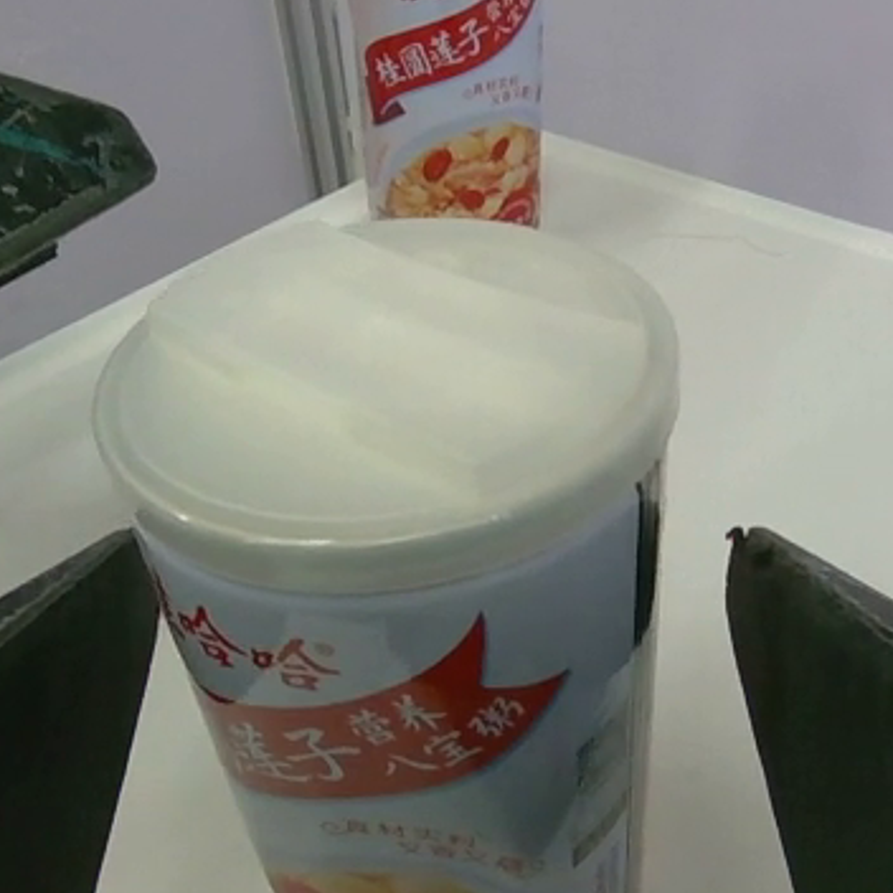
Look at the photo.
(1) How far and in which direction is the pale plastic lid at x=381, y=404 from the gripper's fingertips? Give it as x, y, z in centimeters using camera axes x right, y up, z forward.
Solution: (-0.5, 2.1, -4.7)
